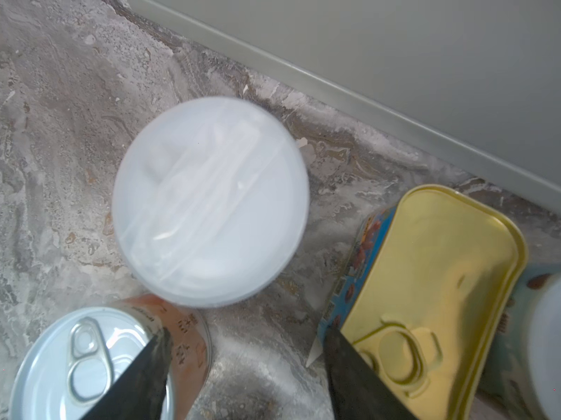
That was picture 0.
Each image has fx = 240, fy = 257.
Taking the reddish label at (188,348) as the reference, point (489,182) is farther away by 5.8 centimeters.
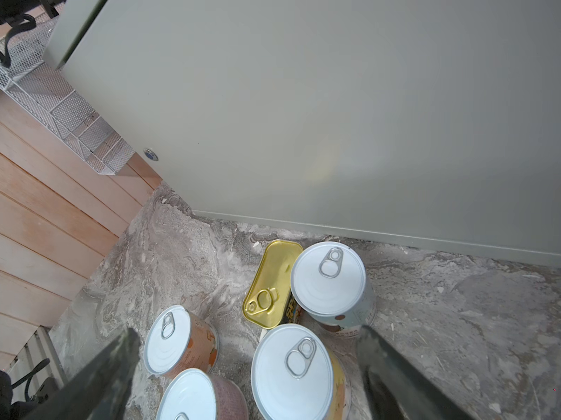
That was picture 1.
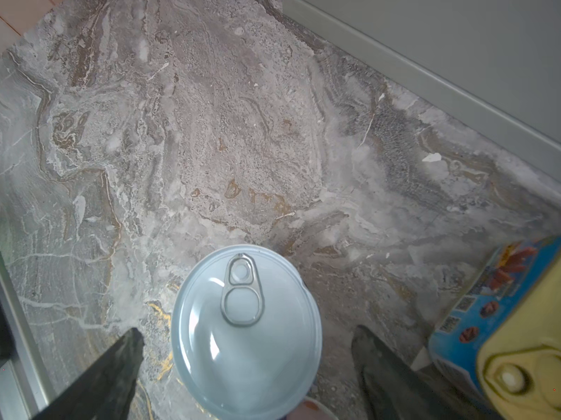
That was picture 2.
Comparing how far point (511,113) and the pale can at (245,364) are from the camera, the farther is point (511,113).
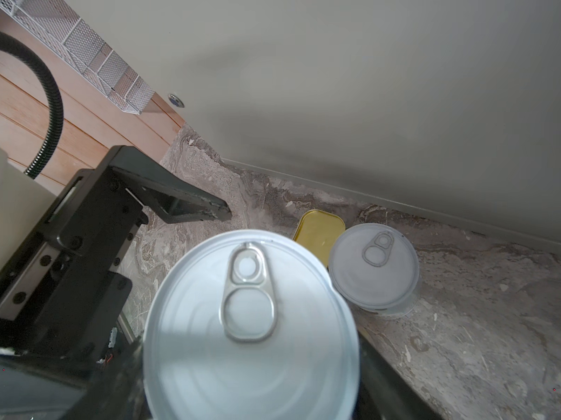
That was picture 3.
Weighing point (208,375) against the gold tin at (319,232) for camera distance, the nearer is point (208,375).
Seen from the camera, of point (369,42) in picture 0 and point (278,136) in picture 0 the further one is point (369,42) in picture 0.
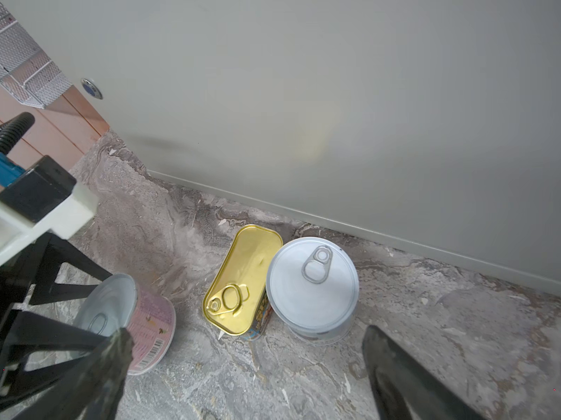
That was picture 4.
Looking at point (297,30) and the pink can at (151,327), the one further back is the pink can at (151,327).
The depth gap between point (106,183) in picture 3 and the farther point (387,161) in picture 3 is 9.6 centimeters.
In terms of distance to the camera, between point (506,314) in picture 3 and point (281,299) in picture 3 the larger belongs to point (506,314) in picture 3.
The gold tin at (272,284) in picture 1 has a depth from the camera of 28.3 centimeters.
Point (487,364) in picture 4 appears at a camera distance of 21.1 centimeters.
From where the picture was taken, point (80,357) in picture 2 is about 16.8 centimeters away.
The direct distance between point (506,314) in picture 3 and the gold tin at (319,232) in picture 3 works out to 16.4 centimeters.
